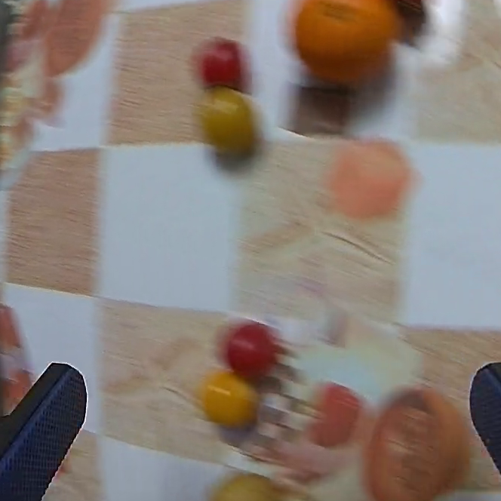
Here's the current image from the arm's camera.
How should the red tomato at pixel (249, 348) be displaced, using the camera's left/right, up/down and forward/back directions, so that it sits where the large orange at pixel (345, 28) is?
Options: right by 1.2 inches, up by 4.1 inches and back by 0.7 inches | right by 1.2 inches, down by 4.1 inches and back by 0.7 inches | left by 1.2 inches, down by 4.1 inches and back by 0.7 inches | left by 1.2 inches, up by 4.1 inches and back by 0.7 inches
right by 1.2 inches, up by 4.1 inches and back by 0.7 inches
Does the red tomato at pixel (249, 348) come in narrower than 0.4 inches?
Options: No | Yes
No
